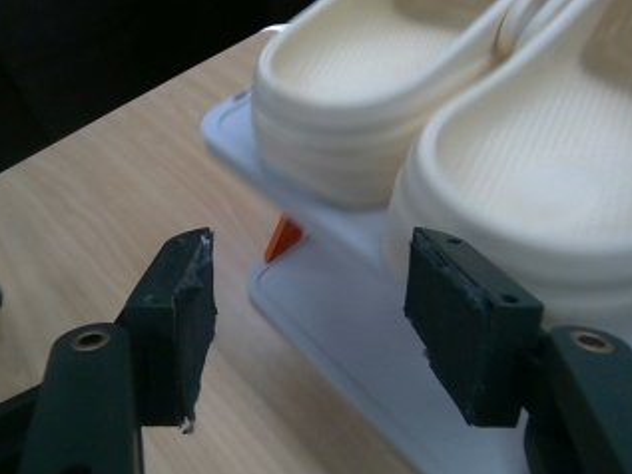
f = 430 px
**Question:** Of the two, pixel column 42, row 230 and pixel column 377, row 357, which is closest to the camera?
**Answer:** pixel column 377, row 357

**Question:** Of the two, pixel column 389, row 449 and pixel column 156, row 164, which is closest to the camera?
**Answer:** pixel column 389, row 449

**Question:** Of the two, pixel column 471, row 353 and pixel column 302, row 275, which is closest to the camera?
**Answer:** pixel column 471, row 353

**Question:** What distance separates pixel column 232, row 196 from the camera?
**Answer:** ~0.433 m

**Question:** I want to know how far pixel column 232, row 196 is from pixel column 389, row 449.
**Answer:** ~0.267 m

